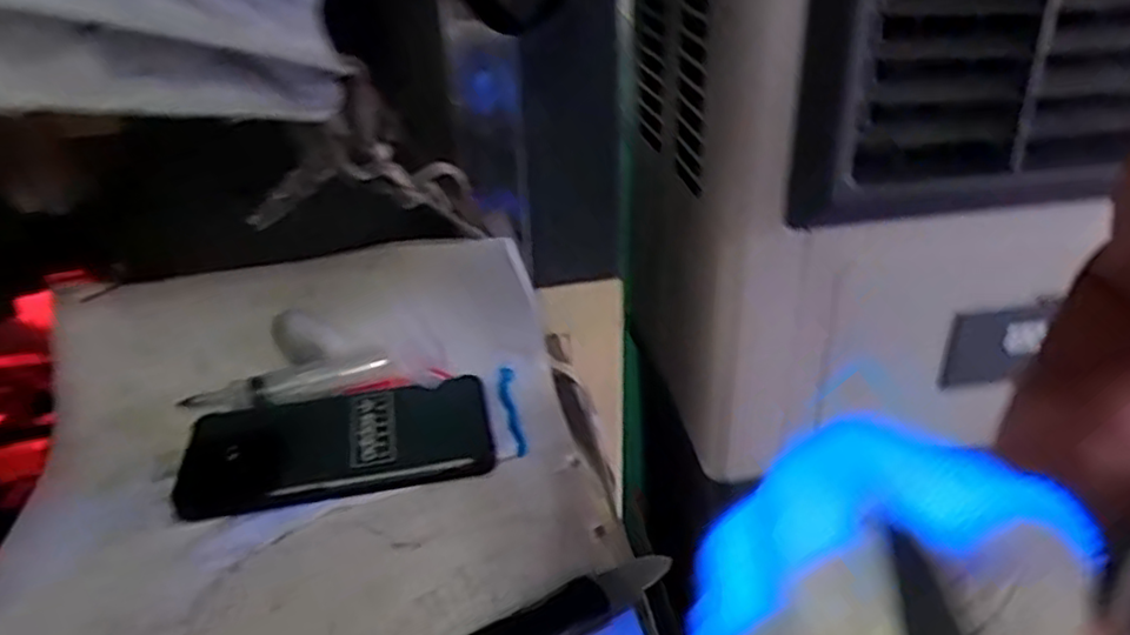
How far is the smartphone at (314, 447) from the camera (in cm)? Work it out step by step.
Opposite edges: (177, 474), (491, 424)
Actual span parallel to the image plane ≈ 17.7 cm
Span in the image = √((491 - 177)² + (474 - 424)²) = 318 px
Focal length ≈ 790 px
Distance = focal length × actual span / span in the image = 790 × 17.7 / 318 = 44.0 cm
